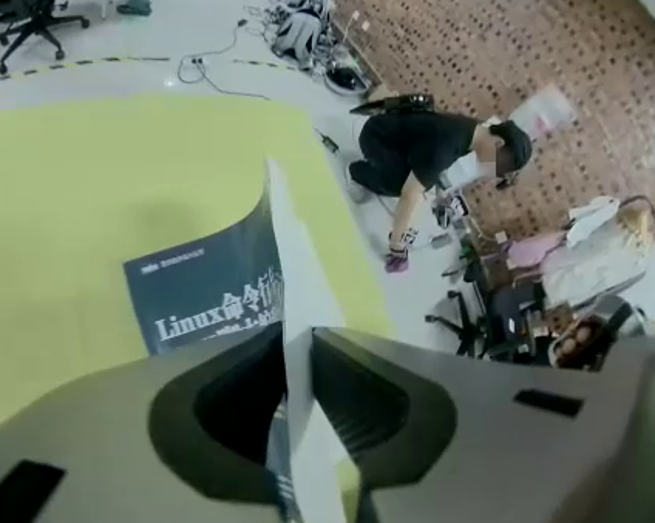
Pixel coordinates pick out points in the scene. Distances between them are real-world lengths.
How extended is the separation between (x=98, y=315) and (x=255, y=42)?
91.03 inches

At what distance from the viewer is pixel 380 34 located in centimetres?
190.9

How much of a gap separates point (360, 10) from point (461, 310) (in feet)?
11.497

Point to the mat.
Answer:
(54,215)

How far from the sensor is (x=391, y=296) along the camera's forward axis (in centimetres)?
148.8

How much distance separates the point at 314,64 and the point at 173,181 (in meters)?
2.155

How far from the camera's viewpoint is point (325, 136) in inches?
57.89

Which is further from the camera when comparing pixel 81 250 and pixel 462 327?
pixel 462 327

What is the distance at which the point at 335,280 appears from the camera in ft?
1.014

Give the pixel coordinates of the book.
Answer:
[203, 303]

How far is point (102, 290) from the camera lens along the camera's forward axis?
164 millimetres

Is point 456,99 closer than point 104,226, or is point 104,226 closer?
point 104,226

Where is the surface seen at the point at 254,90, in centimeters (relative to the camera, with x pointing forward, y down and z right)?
(124.9, -115.4, -47.8)

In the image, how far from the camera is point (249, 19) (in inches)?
55.91

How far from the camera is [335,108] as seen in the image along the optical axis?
5.546 feet

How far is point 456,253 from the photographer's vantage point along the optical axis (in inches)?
81.97

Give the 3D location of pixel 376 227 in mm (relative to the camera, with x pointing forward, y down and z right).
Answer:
(1563, -223, 330)

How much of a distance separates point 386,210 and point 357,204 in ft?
0.924
